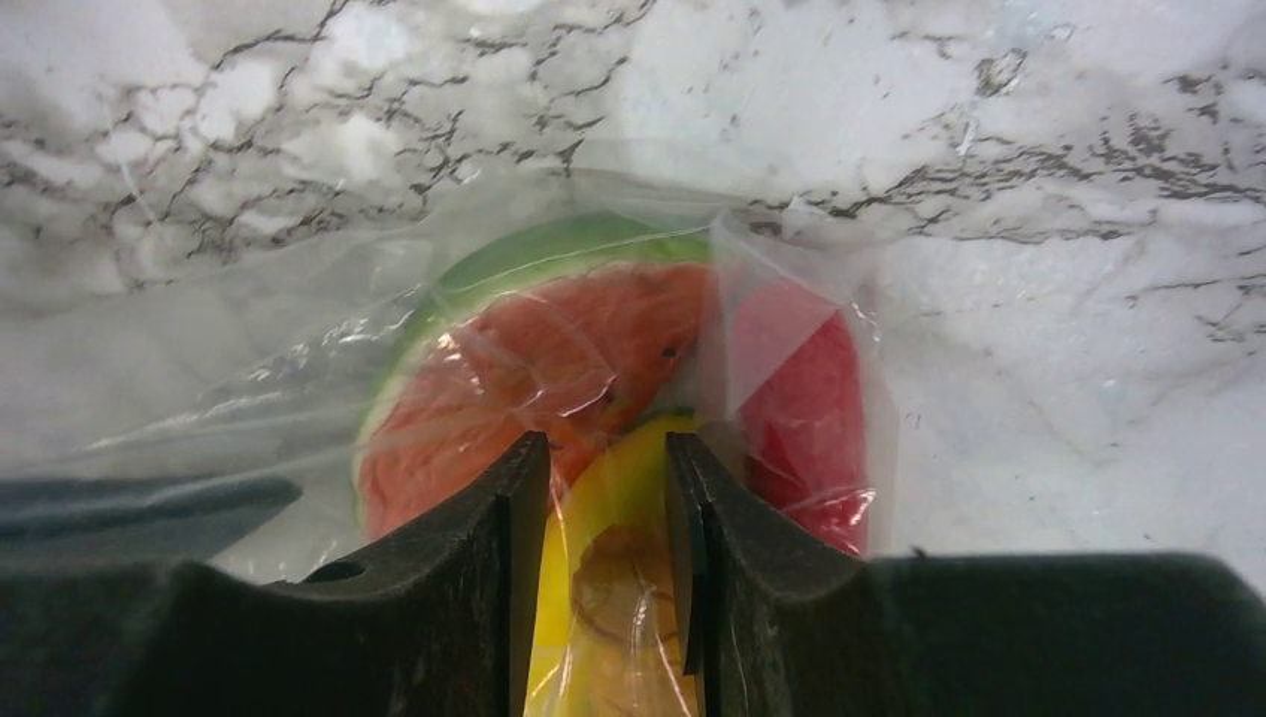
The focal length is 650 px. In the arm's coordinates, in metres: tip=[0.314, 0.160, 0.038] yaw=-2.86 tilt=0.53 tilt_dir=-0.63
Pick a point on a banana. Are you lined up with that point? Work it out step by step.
Banana: pixel (620, 508)
Where the gripper would land: (613, 435)
Error right in the image ≈ 0.004 m
Error up in the image ≈ -0.014 m
Image right, in the arm's axes = (cos(yaw), sin(yaw)) = (cos(-2.86), sin(-2.86)) = (-0.961, -0.278)
Image up, in the arm's axes = (-sin(yaw), cos(yaw)) = (0.278, -0.961)
Move = error right * image right + error up * image up = 0.004 * (-0.961, -0.278) + (-0.014) * (0.278, -0.961) = (-0.008, 0.012) m
Target = tip + move = (0.314, 0.160) + (-0.008, 0.012) = (0.306, 0.172) m
Length of the move = sqrt((-0.008)^2 + 0.012^2) = 0.014 m
Lined up (within 0.02 m)? 0.014 < 0.02, so yes
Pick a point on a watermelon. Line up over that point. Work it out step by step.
Watermelon: pixel (523, 374)
Where the gripper would land: (613, 435)
Error right in the image ≈ -0.022 m
Error up in the image ≈ 0.013 m
Image right, in the arm's axes = (cos(yaw), sin(yaw)) = (cos(-2.86), sin(-2.86)) = (-0.961, -0.278)
Image up, in the arm's axes = (-sin(yaw), cos(yaw)) = (0.278, -0.961)
Move = error right * image right + error up * image up = -0.022 * (-0.961, -0.278) + 0.013 * (0.278, -0.961) = (0.025, -0.006) m
Target = tip + move = (0.314, 0.160) + (0.025, -0.006) = (0.339, 0.154) m
Length of the move = sqrt(0.025^2 + (-0.006)^2) = 0.026 m
Lined up to begin with (within 0.02 m)? 0.026 >= 0.02, so no
